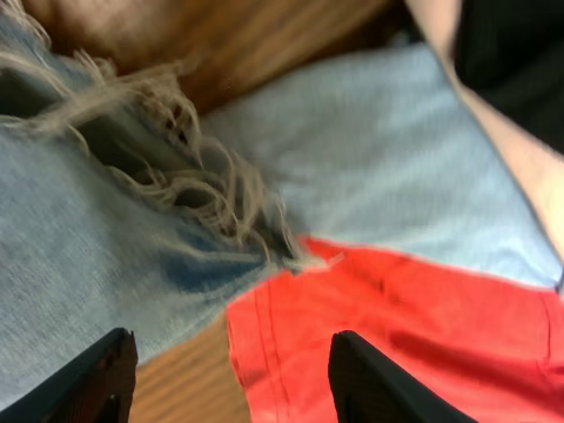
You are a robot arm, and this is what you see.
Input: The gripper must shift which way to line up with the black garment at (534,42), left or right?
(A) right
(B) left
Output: (A) right
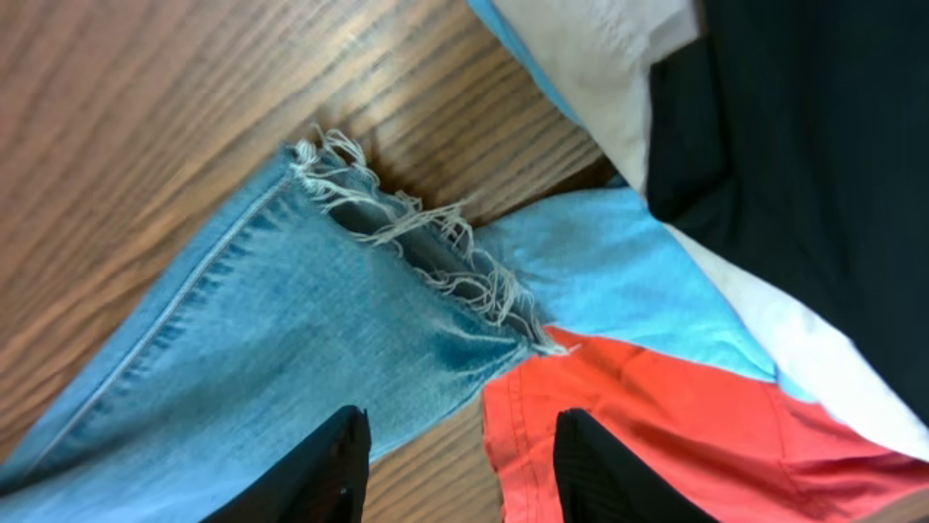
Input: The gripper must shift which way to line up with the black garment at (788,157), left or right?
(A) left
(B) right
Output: (B) right
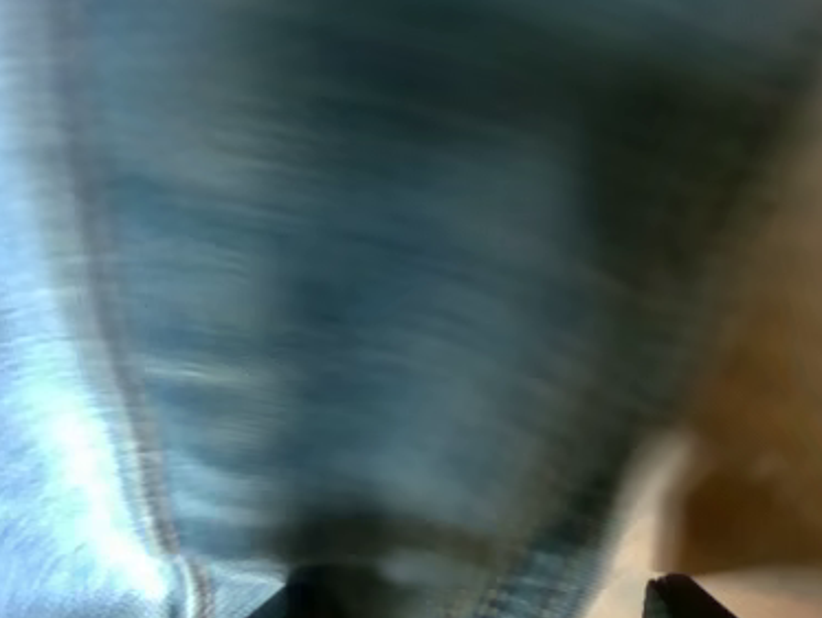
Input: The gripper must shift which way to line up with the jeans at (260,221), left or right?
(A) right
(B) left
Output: (B) left
